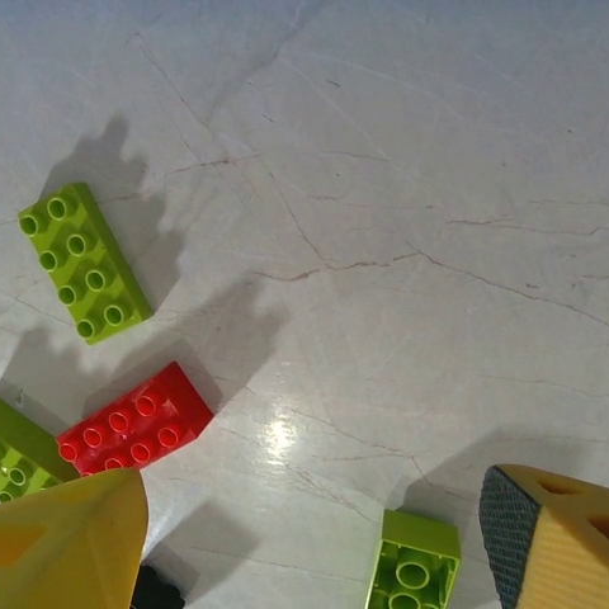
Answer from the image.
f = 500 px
Numbering them 1 and 2 from the left in this photo, which gets number 1, the lime-green lego near (65, 225) or the lime-green brick near (420, 551)?
the lime-green lego
Which way should a virtual pan shift the view, left or right, so that the red lego near (161, 415) drifts toward the edge?
right
Which side of the lime-green lego near (65, 225), left or right in the camera view, faces away from the red lego near (161, 415)?
left
If rows were numbered upward starting from the bottom edge, which of the lime-green lego near (65, 225) or the lime-green brick near (420, 551) would be in a lower-numbered row?
the lime-green brick
After mirroring the image left-to-right, on which side of the gripper, right or left, would the lime-green brick near (420, 551) sit?
left
